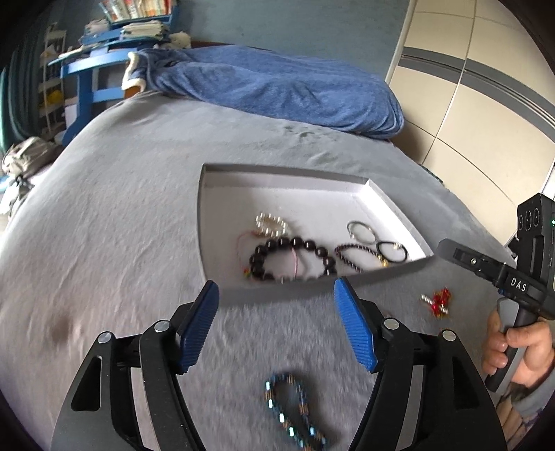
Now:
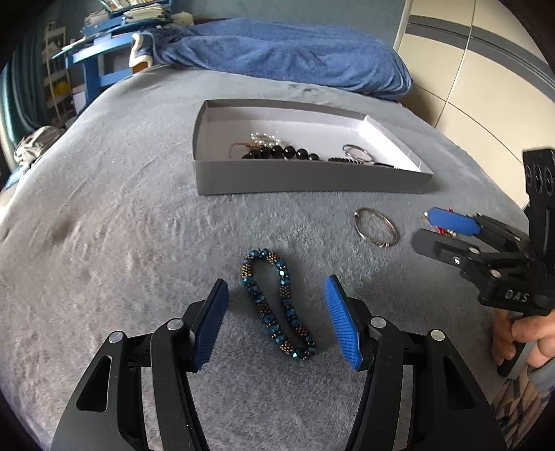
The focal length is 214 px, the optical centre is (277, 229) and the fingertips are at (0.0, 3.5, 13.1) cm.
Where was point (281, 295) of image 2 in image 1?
[301, 410]
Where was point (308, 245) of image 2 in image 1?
[321, 360]
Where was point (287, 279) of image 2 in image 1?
[305, 397]
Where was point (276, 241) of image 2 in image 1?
[293, 361]
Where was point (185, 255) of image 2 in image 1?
[209, 381]
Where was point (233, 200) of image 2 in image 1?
[246, 312]
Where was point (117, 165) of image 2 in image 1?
[108, 246]
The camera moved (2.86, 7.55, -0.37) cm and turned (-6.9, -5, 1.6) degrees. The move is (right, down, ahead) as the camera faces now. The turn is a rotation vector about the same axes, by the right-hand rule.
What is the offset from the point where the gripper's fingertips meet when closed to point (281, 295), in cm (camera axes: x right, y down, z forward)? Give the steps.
Match in image 1: (301, 410)
Lens distortion: too large to triangulate
Estimated depth ~ 12.9 cm
Right of the camera = (x - centre x) * depth / focal length = (281 - 277) * 12.9 / 214 = 0.2 cm
Down from the camera = (y - centre y) * depth / focal length = (295 - 229) * 12.9 / 214 = 4.0 cm
Offset = (right, down, depth) - fingertips = (0.2, 4.0, 12.9) - (0.0, 3.5, 13.1) = (0.2, 0.5, -0.2) cm
Is that point where the fingertips would close? yes
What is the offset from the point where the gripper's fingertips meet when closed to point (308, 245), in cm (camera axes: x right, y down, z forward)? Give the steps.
Match in image 1: (321, 360)
Lens distortion: too large to triangulate
Estimated depth ~ 16.0 cm
Right of the camera = (x - centre x) * depth / focal length = (308 - 277) * 16.0 / 214 = 2.3 cm
Down from the camera = (y - centre y) * depth / focal length = (245 - 229) * 16.0 / 214 = 1.2 cm
Offset = (right, down, depth) - fingertips = (2.3, 1.2, 16.0) - (0.0, 3.5, 13.1) = (2.3, -2.3, 2.9) cm
Is that point where the fingertips would close? no
